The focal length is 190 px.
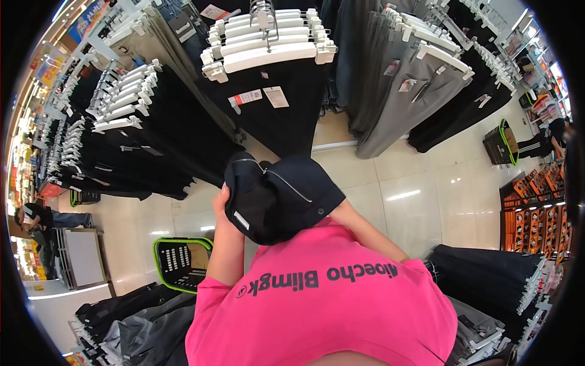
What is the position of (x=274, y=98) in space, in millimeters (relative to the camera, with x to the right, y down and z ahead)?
(-56, -241, 519)

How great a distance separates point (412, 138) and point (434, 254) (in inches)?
42.69

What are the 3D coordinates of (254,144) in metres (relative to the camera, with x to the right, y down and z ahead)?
(-0.339, -0.303, 1.594)

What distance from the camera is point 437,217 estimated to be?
1398 millimetres

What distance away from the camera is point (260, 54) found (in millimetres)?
319

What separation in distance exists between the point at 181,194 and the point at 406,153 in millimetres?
2054

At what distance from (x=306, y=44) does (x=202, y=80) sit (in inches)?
10.24

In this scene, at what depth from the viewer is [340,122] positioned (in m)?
1.462

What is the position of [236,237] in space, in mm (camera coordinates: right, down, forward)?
(-103, 104, 316)

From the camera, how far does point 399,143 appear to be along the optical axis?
57.08 inches

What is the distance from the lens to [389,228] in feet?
4.495

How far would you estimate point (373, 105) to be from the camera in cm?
81.7

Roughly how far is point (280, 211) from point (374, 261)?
0.205 m

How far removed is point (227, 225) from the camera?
0.988ft

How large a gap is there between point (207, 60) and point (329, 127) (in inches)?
51.66

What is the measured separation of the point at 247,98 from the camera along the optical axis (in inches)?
18.72

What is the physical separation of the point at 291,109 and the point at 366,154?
88.5cm

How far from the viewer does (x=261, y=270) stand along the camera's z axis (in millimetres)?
260
